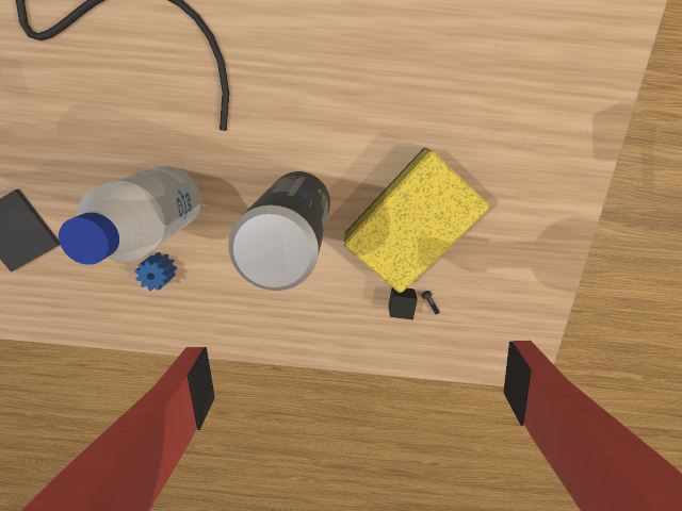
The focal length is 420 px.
(1) Left or right: where is the gear relative to the jaws?
Solution: left
(2) How much space is there between your fingertips and the sponge located at (x=413, y=220), in cm? Just the number.
Solution: 21.2
(3) Please state the horizontal and vertical adjustment that aligns the gripper's axis with the bottle. Measure in cm. Just the number. Count right and up as positive.
Solution: (-14.5, +1.7)
(4) How far past the fingertips, in the pointing direction, is the tile located at (x=22, y=231), in cm? Just the number.
Solution: 23.8
(5) So is the can closer to the fingertips, or the block located at (x=403, y=303)?
Solution: can
(6) Please say whether pixel (x=524, y=164) lies to the right of the robot's hand.
Solution: yes
(7) Should you shift left or right to be lined up with the bolt?
Solution: right
(8) Which way to the tile located at (x=22, y=231) from the tool tip, left or right?
Solution: left
